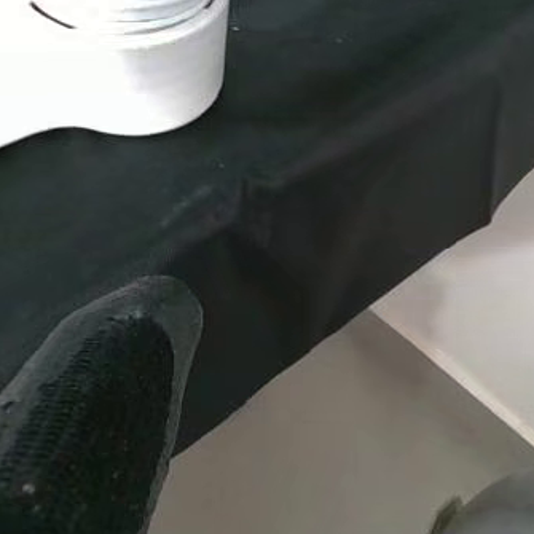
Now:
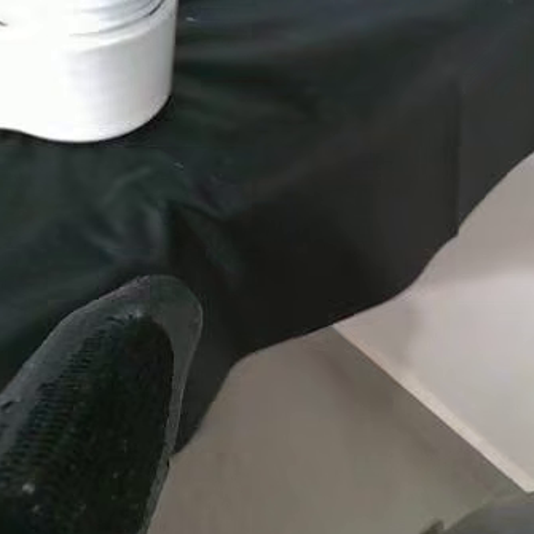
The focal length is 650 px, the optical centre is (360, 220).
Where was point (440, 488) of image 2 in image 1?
[474, 463]
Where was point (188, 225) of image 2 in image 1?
[246, 217]
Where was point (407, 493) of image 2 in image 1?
[441, 467]
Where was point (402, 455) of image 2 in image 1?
[436, 430]
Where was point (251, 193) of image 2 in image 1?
[305, 184]
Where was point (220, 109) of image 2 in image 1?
[273, 99]
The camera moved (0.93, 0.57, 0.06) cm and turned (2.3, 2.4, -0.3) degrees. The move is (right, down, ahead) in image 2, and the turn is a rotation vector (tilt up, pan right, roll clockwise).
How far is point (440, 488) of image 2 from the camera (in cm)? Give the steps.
In image 1: (474, 463)
Lens distortion: small
With the camera's turn undone = (474, 463) rotated by (-2.3, -2.4, 0.3) degrees = (446, 492)
Parallax in x = 446 − 440 = 6 px, too small to triangulate
Estimated depth ≈ 88.0 cm
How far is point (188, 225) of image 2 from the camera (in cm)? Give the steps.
In image 1: (246, 217)
Lens distortion: small
With the camera's turn undone = (246, 217) rotated by (-2.3, -2.4, 0.3) degrees = (218, 243)
Parallax in x = 218 − 188 = 30 px
Pixels from centre = 218 − 360 = -142 px
Depth = (focal length × move right − pixels from centre × move ahead) ÷ parallax = (650 × 0.93 − (-142) × 0.06) ÷ 30 = (604.5 − (-8.52)) ÷ 30 = 613.02 ÷ 30 = 20.4 cm
